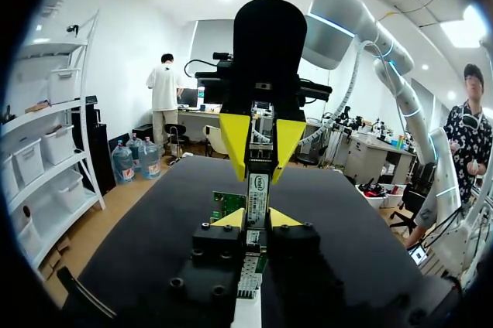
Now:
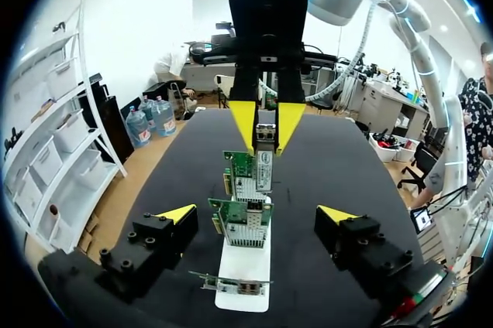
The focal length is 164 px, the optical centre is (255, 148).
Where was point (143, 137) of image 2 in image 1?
[127, 175]
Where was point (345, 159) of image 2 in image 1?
[335, 209]
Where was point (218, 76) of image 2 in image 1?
[207, 127]
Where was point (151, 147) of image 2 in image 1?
[133, 186]
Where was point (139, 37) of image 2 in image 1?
[139, 72]
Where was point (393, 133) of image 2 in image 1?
[379, 182]
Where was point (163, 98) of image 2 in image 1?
[151, 140]
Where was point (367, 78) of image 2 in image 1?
[352, 131]
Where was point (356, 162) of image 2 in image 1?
[347, 210]
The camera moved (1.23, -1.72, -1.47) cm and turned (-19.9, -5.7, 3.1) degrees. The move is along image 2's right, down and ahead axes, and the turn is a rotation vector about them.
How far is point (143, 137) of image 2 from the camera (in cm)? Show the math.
Match in image 1: (127, 175)
Lens distortion: too large to triangulate
Depth ≈ 161.7 cm
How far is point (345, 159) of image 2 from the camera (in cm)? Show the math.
Match in image 1: (335, 209)
Lens distortion: too large to triangulate
Depth ≈ 43.3 cm
